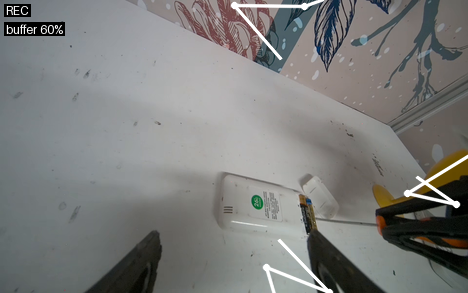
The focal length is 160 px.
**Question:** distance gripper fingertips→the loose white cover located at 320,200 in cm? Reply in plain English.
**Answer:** The separation between the fingertips and the loose white cover located at 320,200 measures 20.8cm.

